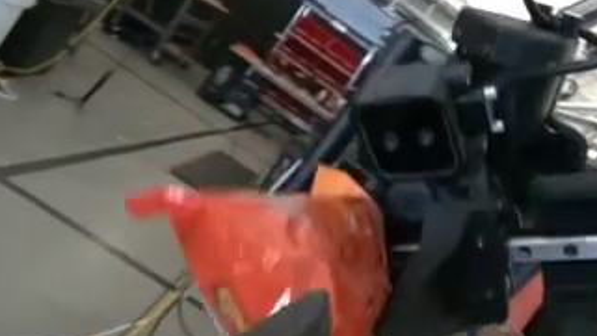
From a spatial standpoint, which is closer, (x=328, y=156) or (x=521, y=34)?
(x=521, y=34)

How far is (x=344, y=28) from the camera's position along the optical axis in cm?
532.3

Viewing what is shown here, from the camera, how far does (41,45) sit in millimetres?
4108

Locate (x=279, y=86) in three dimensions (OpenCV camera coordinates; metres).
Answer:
(-0.138, -0.721, 5.550)

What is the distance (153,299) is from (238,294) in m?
2.613

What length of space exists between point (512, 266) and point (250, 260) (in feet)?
0.514

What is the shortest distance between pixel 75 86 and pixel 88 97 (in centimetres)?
10.4

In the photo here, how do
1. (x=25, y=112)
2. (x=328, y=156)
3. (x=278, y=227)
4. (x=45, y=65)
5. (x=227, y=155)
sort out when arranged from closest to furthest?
(x=278, y=227), (x=328, y=156), (x=25, y=112), (x=45, y=65), (x=227, y=155)

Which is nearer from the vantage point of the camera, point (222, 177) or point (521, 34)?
point (521, 34)

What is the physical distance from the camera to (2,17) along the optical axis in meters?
3.639

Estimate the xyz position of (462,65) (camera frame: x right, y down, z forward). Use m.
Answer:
(0.076, -0.048, 0.276)

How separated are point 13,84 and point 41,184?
1.173 m

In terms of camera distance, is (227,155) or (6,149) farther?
(227,155)

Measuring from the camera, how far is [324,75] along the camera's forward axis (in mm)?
5427

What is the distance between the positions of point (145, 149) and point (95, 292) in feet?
6.074

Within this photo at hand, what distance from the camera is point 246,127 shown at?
19.086 feet

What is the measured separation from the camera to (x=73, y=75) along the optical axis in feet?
15.170

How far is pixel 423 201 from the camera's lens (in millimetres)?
272

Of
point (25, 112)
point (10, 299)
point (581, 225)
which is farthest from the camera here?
point (25, 112)

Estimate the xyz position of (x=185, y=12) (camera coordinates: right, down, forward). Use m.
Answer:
(-0.969, -1.381, 5.754)

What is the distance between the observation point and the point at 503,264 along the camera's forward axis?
0.246 m

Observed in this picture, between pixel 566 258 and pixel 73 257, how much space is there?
259.6cm

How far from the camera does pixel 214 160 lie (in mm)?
4788
